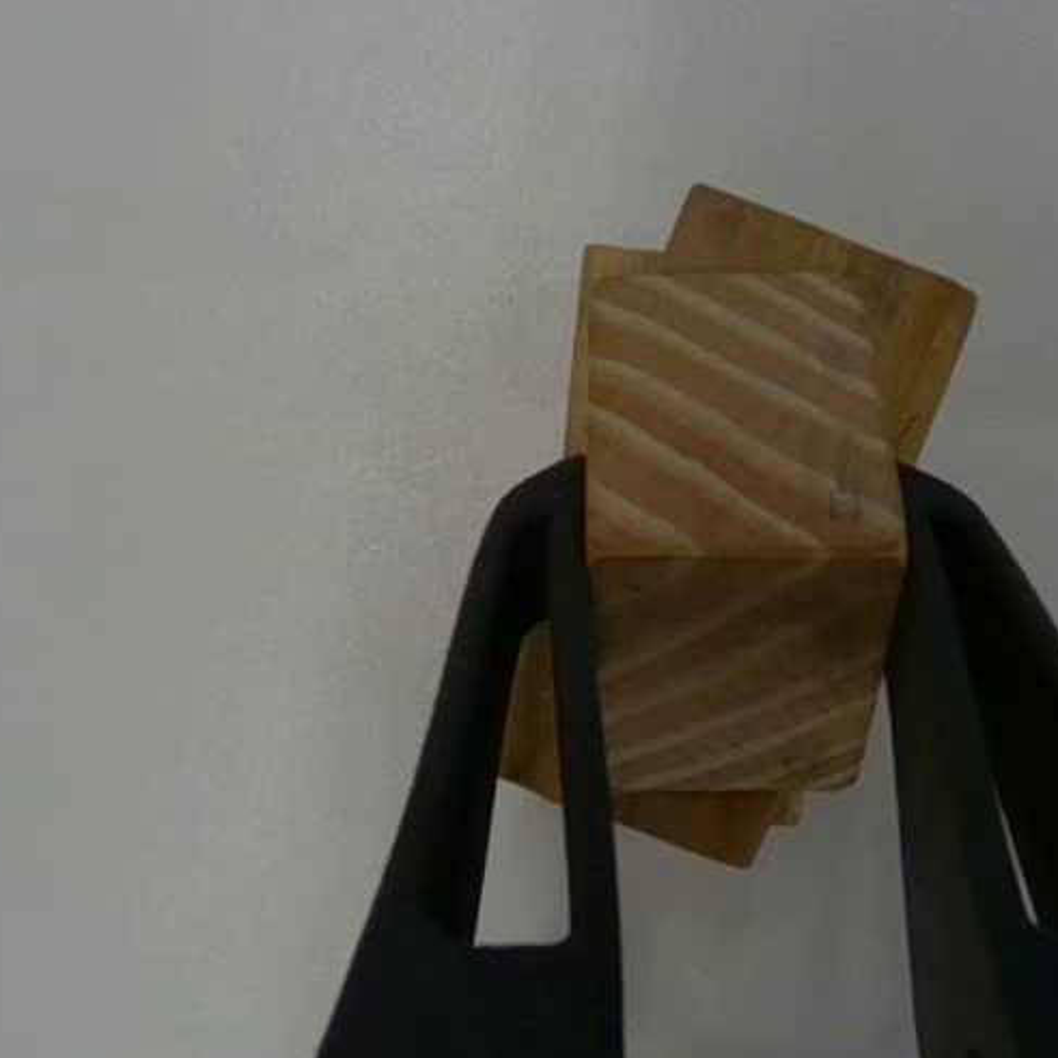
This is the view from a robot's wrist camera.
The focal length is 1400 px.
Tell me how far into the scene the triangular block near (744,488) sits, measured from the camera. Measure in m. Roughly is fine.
Looks like 0.12 meters.

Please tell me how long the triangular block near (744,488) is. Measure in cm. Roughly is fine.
It measures roughly 5 centimeters.

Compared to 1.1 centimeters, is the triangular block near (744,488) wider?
yes

